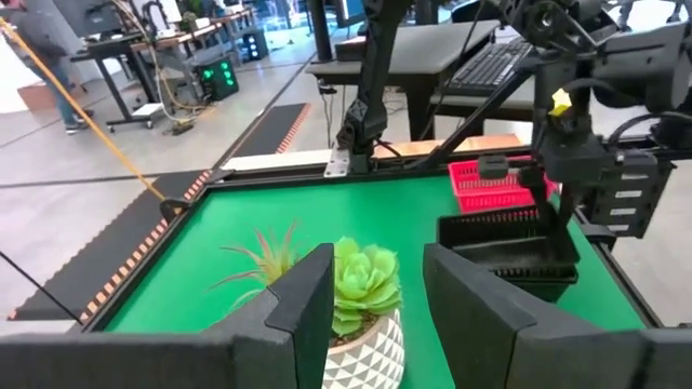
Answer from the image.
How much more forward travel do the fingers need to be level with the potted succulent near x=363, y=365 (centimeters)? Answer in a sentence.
The approach-axis offset between the TCP and the potted succulent near x=363, y=365 is 14.6 centimetres.
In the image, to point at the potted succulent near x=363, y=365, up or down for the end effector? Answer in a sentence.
Pointing the TCP at the potted succulent near x=363, y=365 means moving it in the image down.
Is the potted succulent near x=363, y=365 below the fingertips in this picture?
Yes.
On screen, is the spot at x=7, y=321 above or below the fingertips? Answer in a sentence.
The spot at x=7, y=321 appears below the fingertips in the photo.
